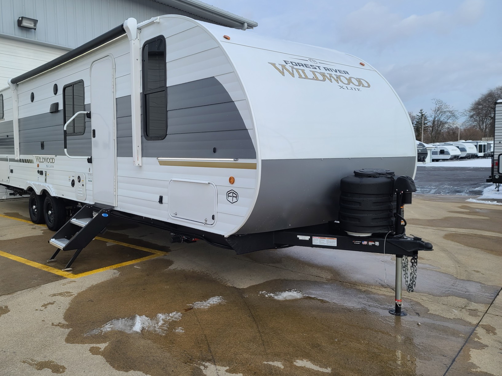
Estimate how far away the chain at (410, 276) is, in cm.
359.4
